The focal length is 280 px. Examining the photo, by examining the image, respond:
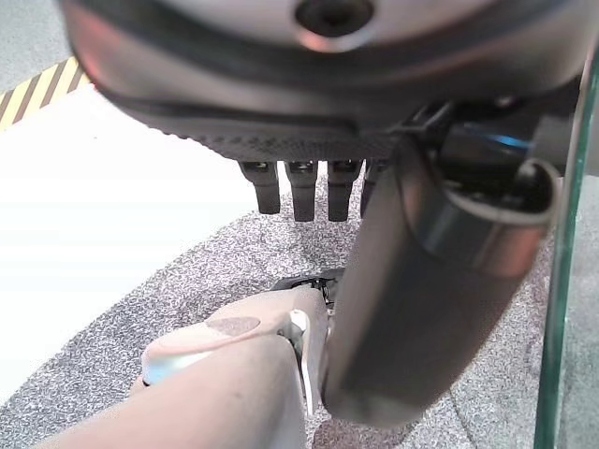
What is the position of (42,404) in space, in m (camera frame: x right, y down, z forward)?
(-0.414, 0.258, 0.427)

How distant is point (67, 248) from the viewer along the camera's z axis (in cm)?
47.6

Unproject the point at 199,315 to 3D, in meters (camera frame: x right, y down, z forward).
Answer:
(-0.184, 0.130, 0.464)

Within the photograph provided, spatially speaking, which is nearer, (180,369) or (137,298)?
(180,369)

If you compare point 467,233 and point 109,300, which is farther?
point 109,300

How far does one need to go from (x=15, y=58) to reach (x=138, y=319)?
579 millimetres

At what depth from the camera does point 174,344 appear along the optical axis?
0.510 ft

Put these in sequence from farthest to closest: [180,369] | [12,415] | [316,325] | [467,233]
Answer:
1. [12,415]
2. [316,325]
3. [180,369]
4. [467,233]

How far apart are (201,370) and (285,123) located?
10.2cm

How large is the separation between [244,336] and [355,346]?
0.105 meters

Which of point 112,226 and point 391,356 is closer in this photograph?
point 391,356

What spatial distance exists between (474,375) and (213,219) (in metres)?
0.504

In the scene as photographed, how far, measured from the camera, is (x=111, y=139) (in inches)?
20.09

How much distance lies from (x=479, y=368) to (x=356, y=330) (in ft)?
1.667

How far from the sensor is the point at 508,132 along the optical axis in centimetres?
5.3

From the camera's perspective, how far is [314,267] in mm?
484

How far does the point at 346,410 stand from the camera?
88 mm

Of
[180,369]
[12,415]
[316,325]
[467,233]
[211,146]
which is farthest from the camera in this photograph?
[12,415]

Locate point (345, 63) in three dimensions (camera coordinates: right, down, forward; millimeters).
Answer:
(6, -30, 49)

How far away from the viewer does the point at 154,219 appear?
0.490 meters

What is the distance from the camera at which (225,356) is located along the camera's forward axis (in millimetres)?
129

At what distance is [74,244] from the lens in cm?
47.7

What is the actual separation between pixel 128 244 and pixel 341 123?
529 millimetres
